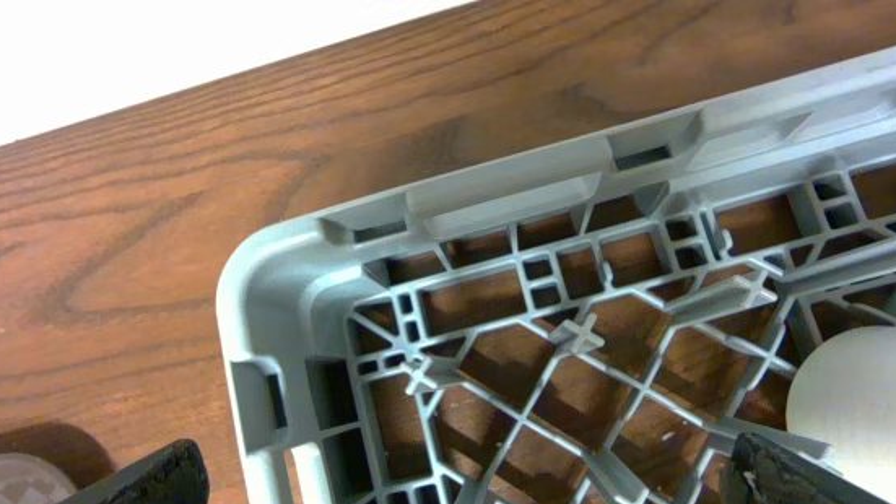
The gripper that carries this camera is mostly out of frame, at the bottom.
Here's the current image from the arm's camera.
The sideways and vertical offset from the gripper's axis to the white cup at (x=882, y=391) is 13.3 centimetres right and 2.6 centimetres down.
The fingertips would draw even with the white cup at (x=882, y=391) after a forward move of 6.5 centimetres.
